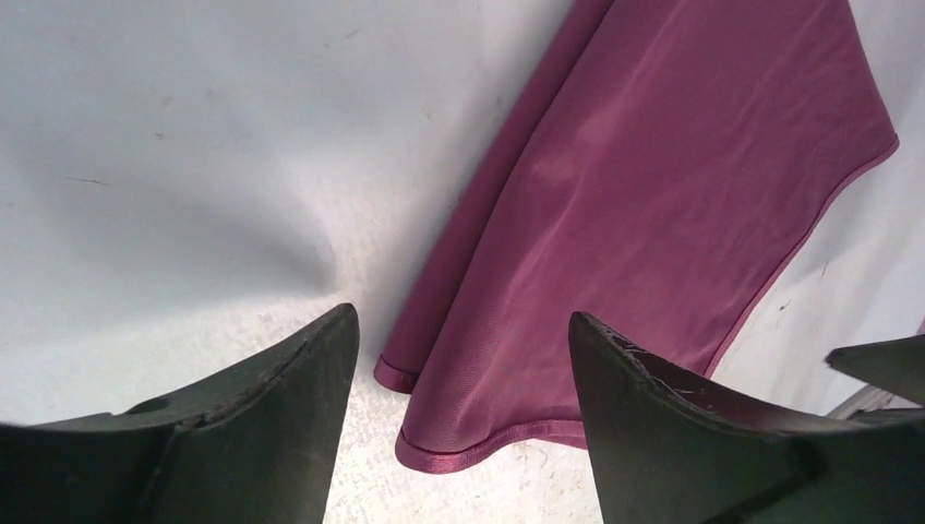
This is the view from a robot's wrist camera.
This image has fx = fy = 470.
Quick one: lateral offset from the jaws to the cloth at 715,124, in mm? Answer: right: 115
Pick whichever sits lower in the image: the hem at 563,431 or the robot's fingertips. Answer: the hem at 563,431
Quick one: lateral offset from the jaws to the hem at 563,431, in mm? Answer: right: 55
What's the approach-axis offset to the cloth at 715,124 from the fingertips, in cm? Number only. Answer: 10
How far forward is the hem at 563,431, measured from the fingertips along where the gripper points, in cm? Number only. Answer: 1
